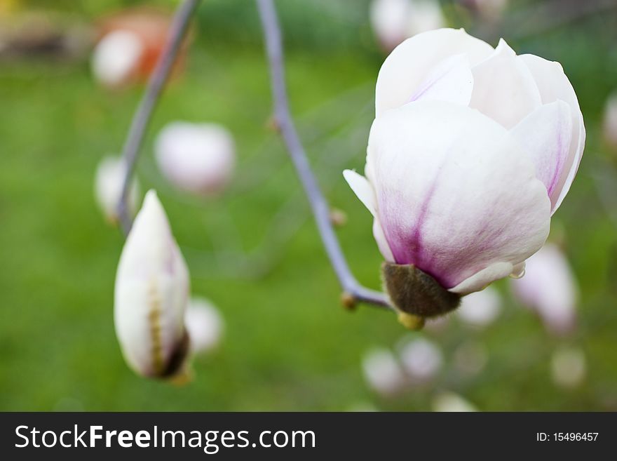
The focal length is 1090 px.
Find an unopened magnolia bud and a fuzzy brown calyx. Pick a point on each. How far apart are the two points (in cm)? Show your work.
Unopened magnolia bud: at (151, 295), depth ≈ 38.9 cm
Fuzzy brown calyx: at (416, 291), depth ≈ 33.9 cm
Offset across the image ≈ 8.9 cm
Depth offset = 38.9 - 33.9 = 5.0 cm
Total distance = sqrt(offset across the image^2 + depth offset^2) = sqrt(8.9^2 + 5.0^2) = 10.2 cm
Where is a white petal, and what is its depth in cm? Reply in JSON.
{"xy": [455, 194], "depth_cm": 30.6}
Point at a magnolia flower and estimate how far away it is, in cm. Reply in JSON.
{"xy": [464, 165], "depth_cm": 30.0}
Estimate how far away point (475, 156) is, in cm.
29.7
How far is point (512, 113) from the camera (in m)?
0.314
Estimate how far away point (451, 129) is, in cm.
29.9
